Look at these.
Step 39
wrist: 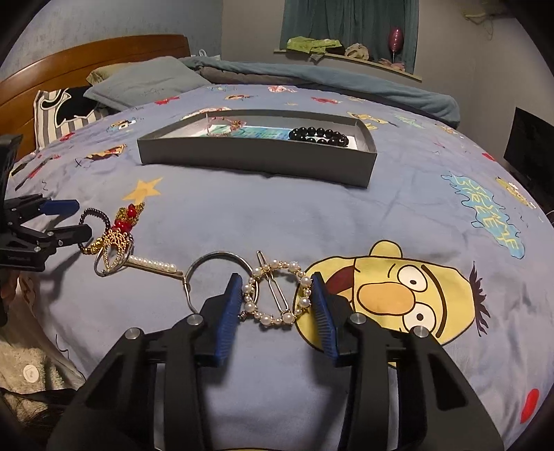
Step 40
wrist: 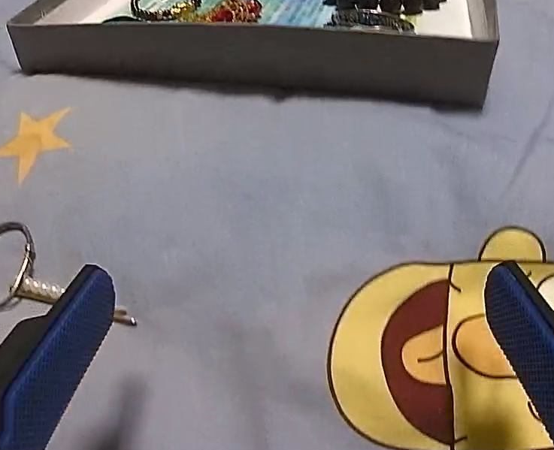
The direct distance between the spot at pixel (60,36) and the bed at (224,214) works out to 0.160 m.
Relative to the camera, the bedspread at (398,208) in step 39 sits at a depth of 0.160 m.
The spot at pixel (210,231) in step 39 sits 0.154 m from the camera.
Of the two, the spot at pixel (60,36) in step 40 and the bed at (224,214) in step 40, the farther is the spot at pixel (60,36) in step 40.
